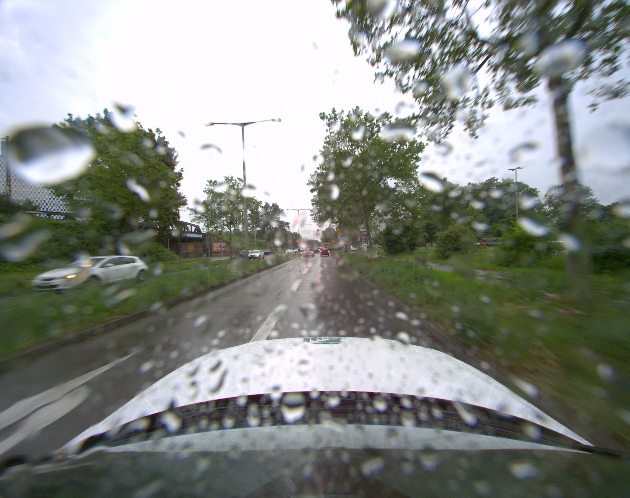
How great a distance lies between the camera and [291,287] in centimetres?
940

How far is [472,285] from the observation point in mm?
7136

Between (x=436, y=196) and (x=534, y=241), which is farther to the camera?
(x=436, y=196)

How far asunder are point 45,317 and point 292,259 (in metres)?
27.9

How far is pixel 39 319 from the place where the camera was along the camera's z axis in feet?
12.8

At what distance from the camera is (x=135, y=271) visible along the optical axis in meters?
12.2

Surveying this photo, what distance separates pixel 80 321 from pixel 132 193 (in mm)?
16261

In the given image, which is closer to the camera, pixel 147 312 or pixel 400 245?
pixel 147 312

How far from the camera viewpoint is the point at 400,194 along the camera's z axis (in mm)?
17162

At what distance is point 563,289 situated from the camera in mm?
3774

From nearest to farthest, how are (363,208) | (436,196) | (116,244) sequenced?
(363,208), (116,244), (436,196)

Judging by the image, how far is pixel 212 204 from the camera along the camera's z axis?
1360 inches

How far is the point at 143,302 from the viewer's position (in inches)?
230

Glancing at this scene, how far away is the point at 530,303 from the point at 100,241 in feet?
118

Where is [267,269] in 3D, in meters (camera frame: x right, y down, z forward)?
(-3.80, 1.59, 17.31)

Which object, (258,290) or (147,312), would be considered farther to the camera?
(258,290)

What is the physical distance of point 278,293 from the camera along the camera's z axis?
812 centimetres

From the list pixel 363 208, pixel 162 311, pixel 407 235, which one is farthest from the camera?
pixel 407 235

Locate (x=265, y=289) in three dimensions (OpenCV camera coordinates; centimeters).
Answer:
(-206, 157, 895)

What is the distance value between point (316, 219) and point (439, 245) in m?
26.7

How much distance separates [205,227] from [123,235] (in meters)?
10.3

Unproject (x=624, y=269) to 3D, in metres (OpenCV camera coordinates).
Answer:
(11.51, 0.81, 8.89)

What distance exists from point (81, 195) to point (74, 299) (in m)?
15.8
